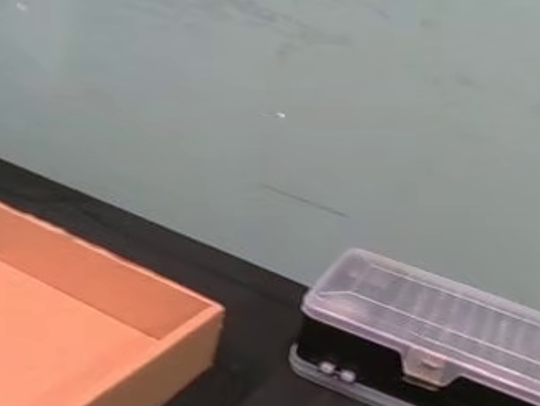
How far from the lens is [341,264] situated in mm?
407

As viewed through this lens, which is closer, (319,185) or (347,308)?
(347,308)

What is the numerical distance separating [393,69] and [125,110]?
366mm

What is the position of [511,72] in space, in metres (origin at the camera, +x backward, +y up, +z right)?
(-0.622, 0.125, 0.234)

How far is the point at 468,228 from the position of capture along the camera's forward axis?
0.68m

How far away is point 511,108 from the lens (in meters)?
0.63

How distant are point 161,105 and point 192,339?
54.7 cm

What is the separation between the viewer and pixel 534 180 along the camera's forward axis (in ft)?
2.09

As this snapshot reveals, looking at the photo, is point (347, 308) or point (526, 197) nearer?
point (347, 308)

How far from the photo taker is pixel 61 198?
527 mm

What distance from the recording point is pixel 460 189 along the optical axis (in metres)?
0.68

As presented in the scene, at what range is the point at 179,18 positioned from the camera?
2.580ft

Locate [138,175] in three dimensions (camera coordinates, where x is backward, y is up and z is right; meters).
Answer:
(-0.882, 0.034, -0.175)

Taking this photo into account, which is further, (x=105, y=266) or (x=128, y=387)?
(x=105, y=266)

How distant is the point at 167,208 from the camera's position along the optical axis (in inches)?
34.33

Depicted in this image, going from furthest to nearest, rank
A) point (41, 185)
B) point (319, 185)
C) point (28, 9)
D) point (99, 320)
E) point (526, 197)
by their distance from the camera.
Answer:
point (28, 9)
point (319, 185)
point (526, 197)
point (41, 185)
point (99, 320)

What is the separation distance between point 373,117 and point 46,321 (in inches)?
17.22

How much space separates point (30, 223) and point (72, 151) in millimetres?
547

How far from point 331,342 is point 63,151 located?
67.9 cm

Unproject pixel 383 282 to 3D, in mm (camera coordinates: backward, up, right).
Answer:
(-397, -50, 71)

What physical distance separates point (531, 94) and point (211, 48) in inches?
14.31

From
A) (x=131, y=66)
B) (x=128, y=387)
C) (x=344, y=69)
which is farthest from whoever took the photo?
(x=131, y=66)

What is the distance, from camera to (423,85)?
0.67 meters
